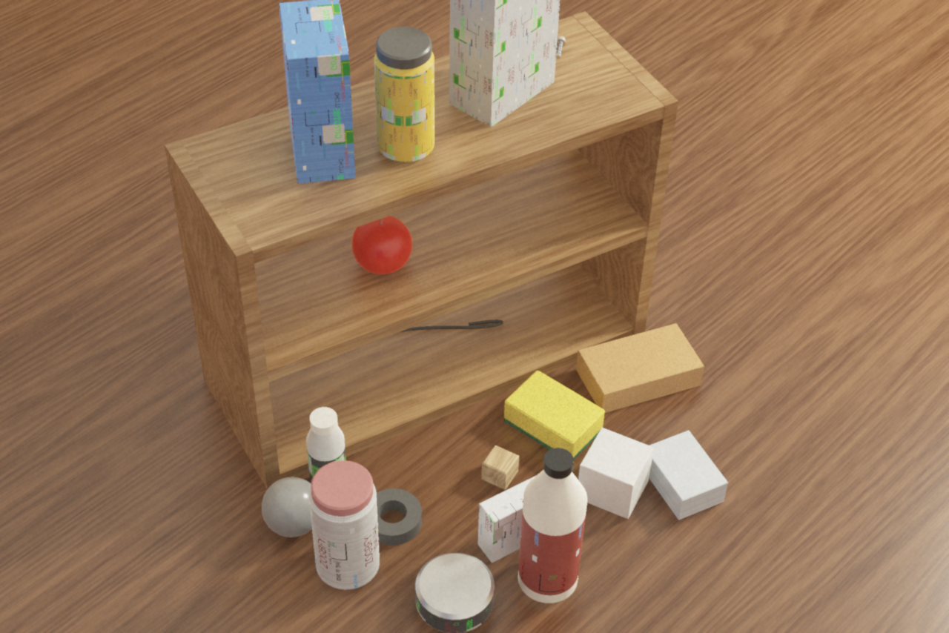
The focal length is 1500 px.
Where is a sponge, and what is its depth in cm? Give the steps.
Location: (553, 414)
Edges: (514, 392), (592, 439)
Apparent size = √((592 − 514)² + (439 − 392)²) = 91 px
Physical size ≈ 10.9 cm
Depth = focal length × physical size / apparent size = 1500 × 10.9 / 91 = 179.7 cm
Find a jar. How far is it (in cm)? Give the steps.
Location: (405, 94)
Edges: (404, 27), (404, 161)
Apparent size = 161 − 27 = 134 px
Physical size ≈ 14.1 cm
Depth = focal length × physical size / apparent size = 1500 × 14.1 / 134 = 157.8 cm
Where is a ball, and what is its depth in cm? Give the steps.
Location: (288, 507)
Edges: (285, 478), (287, 536)
Apparent size = √((287 − 285)² + (536 − 478)²) = 58 px
Physical size ≈ 6.3 cm
Depth = focal length × physical size / apparent size = 1500 × 6.3 / 58 = 162.9 cm
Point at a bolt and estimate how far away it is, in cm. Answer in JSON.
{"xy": [559, 46], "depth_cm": 169.9}
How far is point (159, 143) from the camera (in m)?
2.159
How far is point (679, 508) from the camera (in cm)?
169.9
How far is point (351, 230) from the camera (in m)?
1.753
